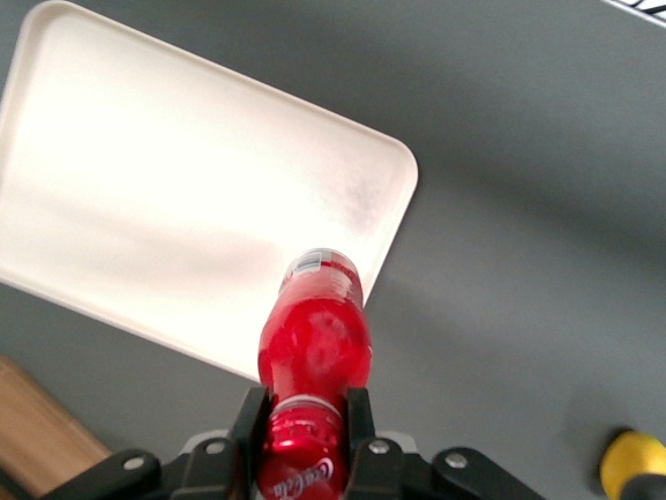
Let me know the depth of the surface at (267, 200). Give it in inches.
approx. 16.8 in
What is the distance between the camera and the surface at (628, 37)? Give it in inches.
approx. 16.3 in
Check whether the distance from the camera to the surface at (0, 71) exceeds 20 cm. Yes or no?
yes
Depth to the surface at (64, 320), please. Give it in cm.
approx. 44.1 cm
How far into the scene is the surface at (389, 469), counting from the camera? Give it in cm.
approx. 9.8 cm
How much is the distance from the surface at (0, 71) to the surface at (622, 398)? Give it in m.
approx. 0.693 m
